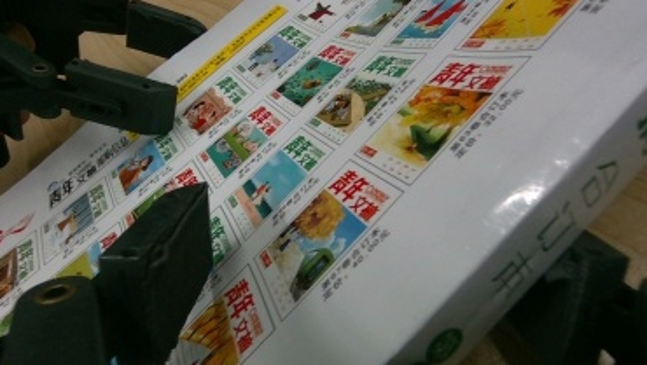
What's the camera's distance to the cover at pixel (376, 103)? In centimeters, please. 11.3
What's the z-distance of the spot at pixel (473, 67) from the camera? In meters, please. 0.116
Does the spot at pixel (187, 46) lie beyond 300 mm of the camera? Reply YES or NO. NO
